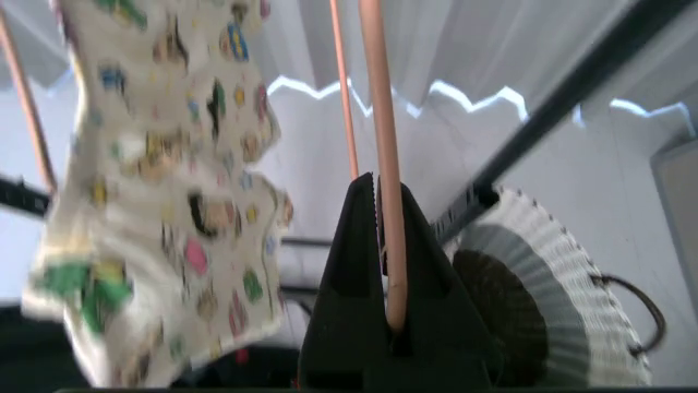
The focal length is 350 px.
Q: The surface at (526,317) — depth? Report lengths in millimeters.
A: Roughly 920 millimeters.
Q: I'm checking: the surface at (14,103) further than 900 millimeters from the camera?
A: yes
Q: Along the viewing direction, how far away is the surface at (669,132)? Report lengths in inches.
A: 48.0 inches or so.
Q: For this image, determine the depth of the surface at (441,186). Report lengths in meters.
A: Somewhere near 1.183 meters.
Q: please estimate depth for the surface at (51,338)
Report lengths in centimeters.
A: That's 105.2 centimeters.
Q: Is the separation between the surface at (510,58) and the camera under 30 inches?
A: no
